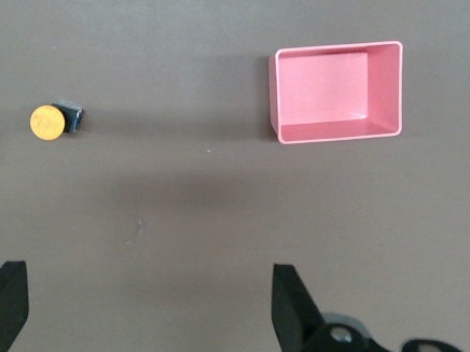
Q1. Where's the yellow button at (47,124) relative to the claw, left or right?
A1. Left.

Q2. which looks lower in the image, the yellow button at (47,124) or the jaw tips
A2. The jaw tips.

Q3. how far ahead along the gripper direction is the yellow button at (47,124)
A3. Approximately 30.1 centimeters.

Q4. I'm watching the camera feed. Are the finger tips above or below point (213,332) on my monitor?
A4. Above.

